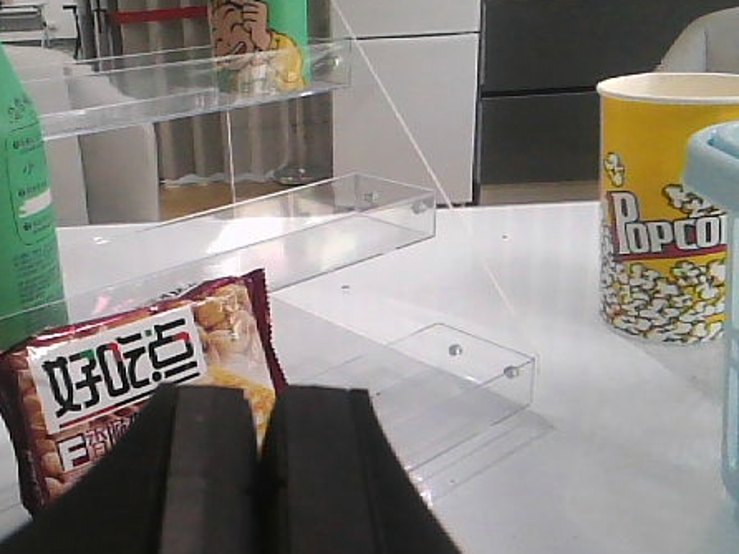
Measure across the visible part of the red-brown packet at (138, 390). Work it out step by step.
Actual size: about 13.1 cm
Opposite edges: (9, 430), (272, 349)
Apparent size = sqrt((272 - 9)^2 + (430 - 349)^2) = 275 px
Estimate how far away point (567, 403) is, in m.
0.51
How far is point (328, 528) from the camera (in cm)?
8.2
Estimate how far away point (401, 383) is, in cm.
55.1
